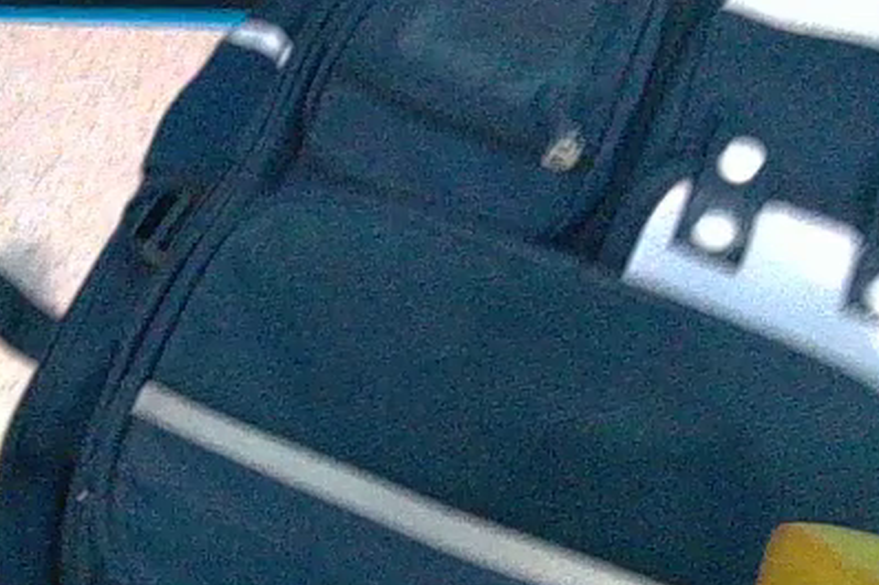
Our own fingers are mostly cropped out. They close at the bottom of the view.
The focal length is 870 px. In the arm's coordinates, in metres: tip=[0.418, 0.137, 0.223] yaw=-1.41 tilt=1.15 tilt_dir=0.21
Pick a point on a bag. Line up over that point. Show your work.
Bag: at (489, 420)
Where the gripper would land: below the picture
Offset right in the picture: about 0.032 m
Offset up in the picture: about 0.093 m
Picture right, in the arm's axes = (cos(yaw), sin(yaw)) = (cos(-1.41), sin(-1.41)) = (0.160, -0.987)
Picture up, in the arm's axes = (-sin(yaw), cos(yaw)) = (0.987, 0.160)
Move = offset right * picture right + offset up * picture up = 0.032 * (0.160, -0.987) + 0.093 * (0.987, 0.160) = (0.097, -0.017) m
New position = tip + move = (0.418, 0.137) + (0.097, -0.017) = (0.515, 0.120) m
Length of the move = sqrt(0.097^2 + (-0.017)^2) = 0.098 m
Lined up already (within 0.02 m)? 0.098 >= 0.02, so no
